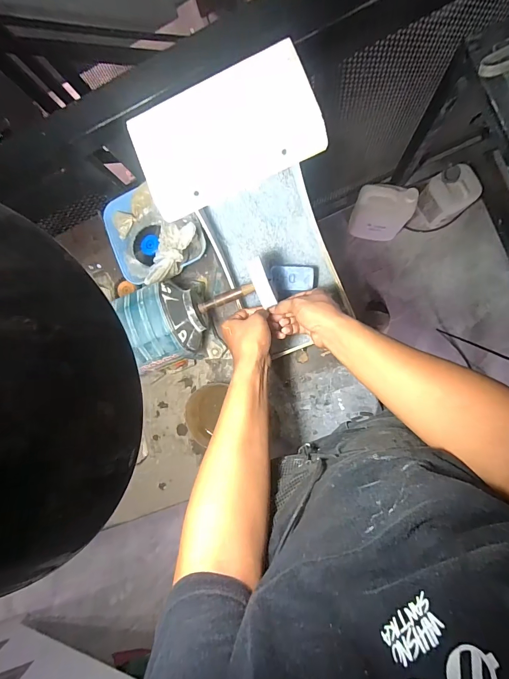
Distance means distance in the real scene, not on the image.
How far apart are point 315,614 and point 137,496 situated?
1.772 ft

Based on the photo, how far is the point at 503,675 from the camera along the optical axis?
0.177 meters

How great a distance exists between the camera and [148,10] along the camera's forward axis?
171.7 centimetres

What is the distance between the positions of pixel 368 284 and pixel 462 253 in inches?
13.96

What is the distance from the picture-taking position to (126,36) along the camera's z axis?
5.714ft

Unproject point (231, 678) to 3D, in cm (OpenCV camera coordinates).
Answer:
(-1.5, 22.1, 22.0)

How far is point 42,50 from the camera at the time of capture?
1.280m

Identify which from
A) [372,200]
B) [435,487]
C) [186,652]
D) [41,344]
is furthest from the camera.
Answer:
[372,200]

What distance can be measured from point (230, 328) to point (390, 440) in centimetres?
26.9

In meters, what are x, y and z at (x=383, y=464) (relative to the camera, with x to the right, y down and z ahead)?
(0.131, 0.127, 0.344)

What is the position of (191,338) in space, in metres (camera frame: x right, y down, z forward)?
(-0.102, -0.002, 0.544)

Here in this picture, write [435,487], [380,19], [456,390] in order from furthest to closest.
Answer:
[380,19], [456,390], [435,487]

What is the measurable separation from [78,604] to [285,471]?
157.3cm

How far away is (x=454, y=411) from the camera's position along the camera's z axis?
1.142ft

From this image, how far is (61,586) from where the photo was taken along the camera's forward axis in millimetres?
1458

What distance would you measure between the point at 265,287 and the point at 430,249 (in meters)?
1.040

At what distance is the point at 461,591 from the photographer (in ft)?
0.693

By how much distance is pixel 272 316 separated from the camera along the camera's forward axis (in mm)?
557

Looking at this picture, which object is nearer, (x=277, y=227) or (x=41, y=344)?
(x=41, y=344)

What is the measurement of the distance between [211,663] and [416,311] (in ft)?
4.245

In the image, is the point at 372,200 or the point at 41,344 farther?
the point at 372,200

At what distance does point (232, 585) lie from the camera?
308mm

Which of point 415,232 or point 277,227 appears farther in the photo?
point 415,232
